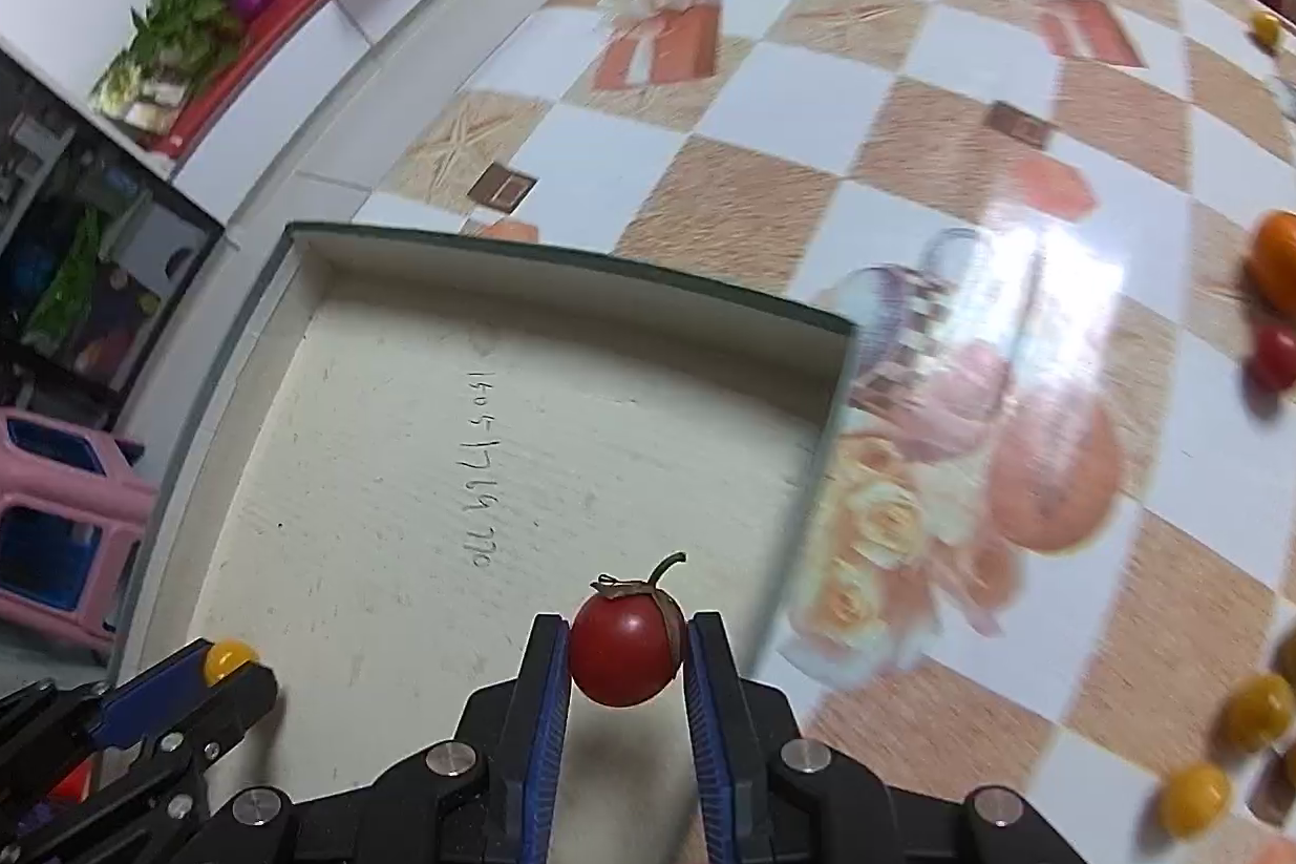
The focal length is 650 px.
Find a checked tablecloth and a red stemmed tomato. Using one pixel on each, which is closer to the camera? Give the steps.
Checked tablecloth: pixel (850, 72), depth ≈ 21.2 cm
Red stemmed tomato: pixel (627, 647), depth ≈ 11.0 cm
Compare the depths: 11.0 < 21.2
Closer to the camera: red stemmed tomato
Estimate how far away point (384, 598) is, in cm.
19.3
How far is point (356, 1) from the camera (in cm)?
110.9
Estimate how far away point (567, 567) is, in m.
0.180
